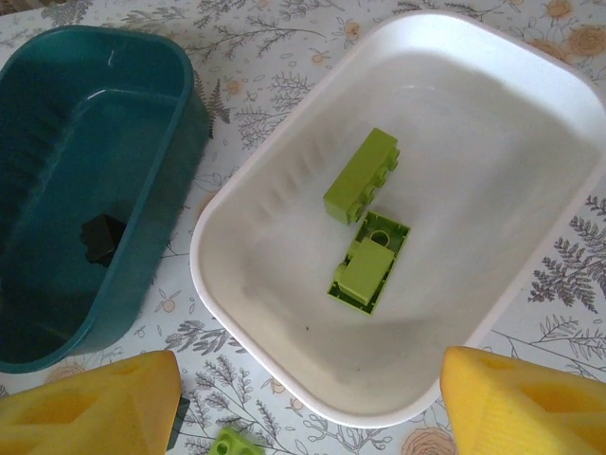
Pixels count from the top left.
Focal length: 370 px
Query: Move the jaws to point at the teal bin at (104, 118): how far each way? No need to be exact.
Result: 18 centimetres to the left / 2 centimetres up.
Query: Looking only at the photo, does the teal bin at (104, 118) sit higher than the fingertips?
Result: Yes.
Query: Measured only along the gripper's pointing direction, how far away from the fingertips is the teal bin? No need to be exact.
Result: 28 centimetres.
